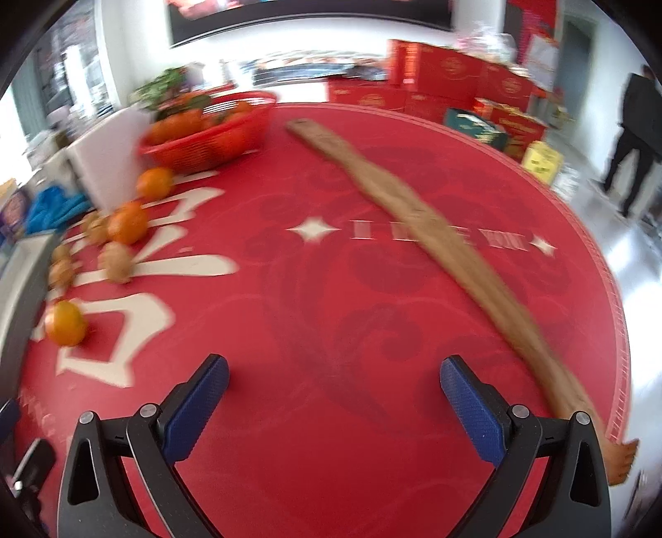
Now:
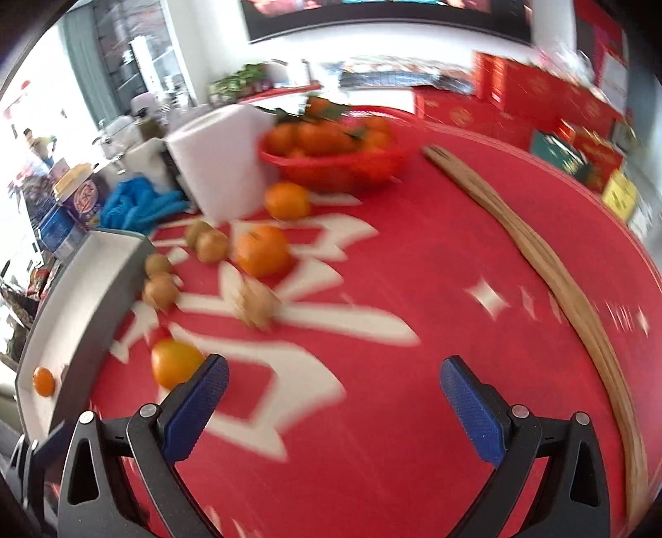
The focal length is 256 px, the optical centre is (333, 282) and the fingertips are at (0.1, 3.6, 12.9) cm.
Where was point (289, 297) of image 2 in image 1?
[146, 258]
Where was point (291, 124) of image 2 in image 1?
[164, 118]
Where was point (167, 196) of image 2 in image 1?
[74, 198]
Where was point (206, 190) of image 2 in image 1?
[97, 186]
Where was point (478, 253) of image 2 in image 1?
[314, 197]
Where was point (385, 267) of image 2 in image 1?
[222, 220]
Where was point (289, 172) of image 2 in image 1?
[162, 161]
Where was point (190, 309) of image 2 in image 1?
[81, 284]
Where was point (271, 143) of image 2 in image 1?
[149, 138]
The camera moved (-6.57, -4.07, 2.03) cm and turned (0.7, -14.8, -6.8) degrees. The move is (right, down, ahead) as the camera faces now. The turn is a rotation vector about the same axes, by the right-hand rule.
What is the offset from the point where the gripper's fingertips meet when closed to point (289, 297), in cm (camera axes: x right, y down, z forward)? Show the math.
Match in image 1: (146, 258)
Lens distortion: too large to triangulate
Estimated depth: about 16.6 cm
Right of the camera = (x - centre x) * depth / focal length = (289 - 333) * 16.6 / 256 = -2.9 cm
Down from the camera = (y - centre y) * depth / focal length = (297 - 282) * 16.6 / 256 = 1.0 cm
From the fingertips = (right, down, depth) - fingertips = (-2.9, 1.0, 16.6) - (0.1, 3.6, 12.9) = (-3.0, -2.6, 3.7) cm
Would closing now pinch that exact spot? no
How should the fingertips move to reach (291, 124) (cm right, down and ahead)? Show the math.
Match in image 1: (164, 118)
Lens distortion: too large to triangulate
Estimated depth: about 21.3 cm
Right of the camera: about -4.1 cm
Down from the camera: about -15.5 cm
From the fingertips = (right, down, depth) - fingertips = (-4.1, -15.5, 21.3) - (0.1, 3.6, 12.9) = (-4.2, -19.1, 8.4) cm
Would closing now pinch that exact spot? no
